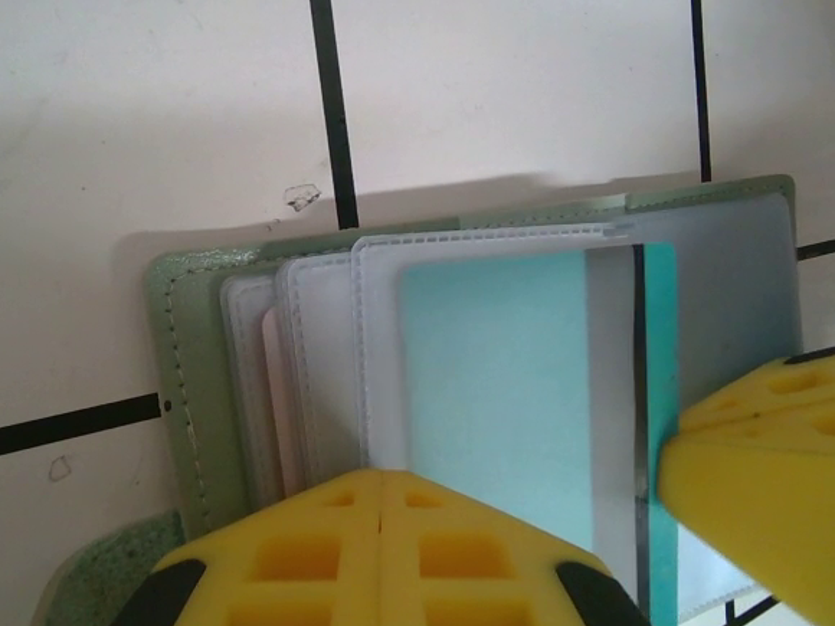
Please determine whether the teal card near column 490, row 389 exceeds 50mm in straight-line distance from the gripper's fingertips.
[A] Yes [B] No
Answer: B
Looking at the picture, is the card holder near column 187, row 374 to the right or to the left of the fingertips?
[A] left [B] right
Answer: A
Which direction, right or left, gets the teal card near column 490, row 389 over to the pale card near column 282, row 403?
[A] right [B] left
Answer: B
